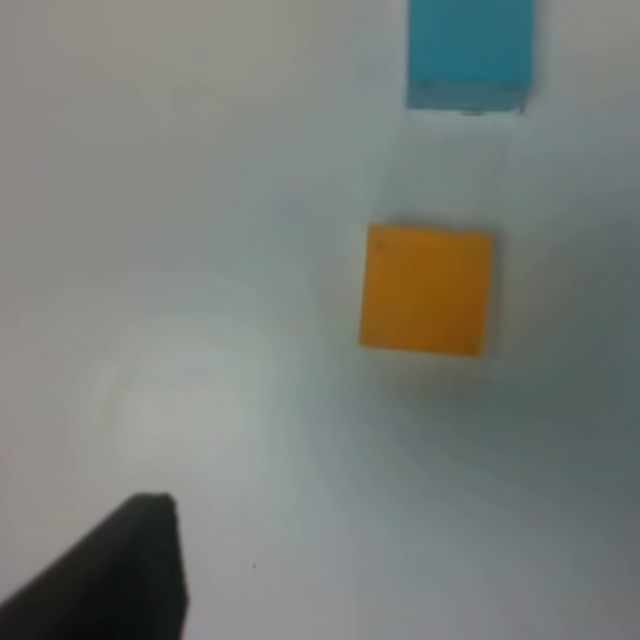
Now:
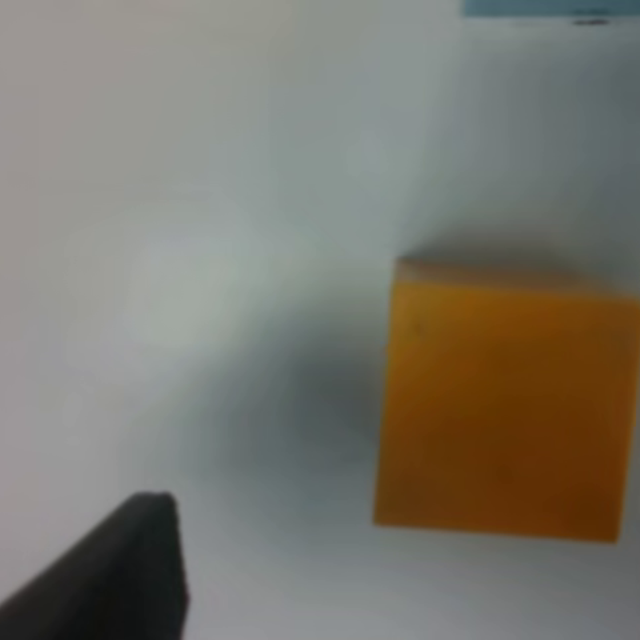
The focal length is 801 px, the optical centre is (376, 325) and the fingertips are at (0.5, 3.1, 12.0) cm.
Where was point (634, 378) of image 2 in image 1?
[487, 272]
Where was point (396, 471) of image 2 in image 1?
[371, 317]
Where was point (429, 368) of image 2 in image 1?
[387, 266]
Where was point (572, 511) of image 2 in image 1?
[456, 338]
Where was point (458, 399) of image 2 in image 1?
[401, 281]
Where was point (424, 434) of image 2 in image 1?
[385, 298]
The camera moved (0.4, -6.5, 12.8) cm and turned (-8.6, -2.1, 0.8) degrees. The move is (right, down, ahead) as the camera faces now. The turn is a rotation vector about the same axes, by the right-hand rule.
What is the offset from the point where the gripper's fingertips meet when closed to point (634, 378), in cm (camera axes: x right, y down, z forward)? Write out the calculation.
In image 1: (487, 272)
Lens distortion: small
With the camera's turn undone = (487, 272) rotated by (8.6, 2.1, -0.8) degrees = (518, 147)
Disparity in y = 147 - 378 = -231 px
Pixels from centre = 147 - 325 = -178 px
Depth = (focal length × move down - pixels from centre × move ahead) / disparity = (801 × (-6.5) - (-178) × 12.8) / (-231) = (-5206.5 - (-2278.4)) / (-231) = -2928.1 / (-231) = 12.7 cm
Right of the camera = (x - centre x) × depth / focal length = (634 - 376) × 12.7 / 801 = 4.1 cm
Down from the camera = (y - centre y) × depth / focal length = (378 - 325) × 12.7 / 801 = 0.8 cm
Offset = (right, down, depth) - fingertips = (4.1, 0.8, 12.7) - (0.5, 3.1, 12.0) = (3.6, -2.3, 0.7) cm
Between the fingers? no
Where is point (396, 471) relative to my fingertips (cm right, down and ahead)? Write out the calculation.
In image 1: (371, 317)
Lens distortion: small
With the camera's turn undone = (371, 317) rotated by (8.6, 2.1, -0.8) degrees = (400, 195)
Disparity in y = 195 - 471 = -276 px
Pixels from centre = 195 - 325 = -130 px
Depth = (focal length × move down - pixels from centre × move ahead) / disparity = (801 × (-6.5) - (-130) × 12.8) / (-276) = (-5206.5 - (-1664)) / (-276) = -3542.5 / (-276) = 12.8 cm
Right of the camera = (x - centre x) × depth / focal length = (396 - 376) × 12.8 / 801 = 0.3 cm
Down from the camera = (y - centre y) × depth / focal length = (471 - 325) × 12.8 / 801 = 2.3 cm
Offset = (right, down, depth) - fingertips = (0.3, 2.3, 12.8) - (0.5, 3.1, 12.0) = (-0.2, -0.8, 0.8) cm
Between the fingers? maybe
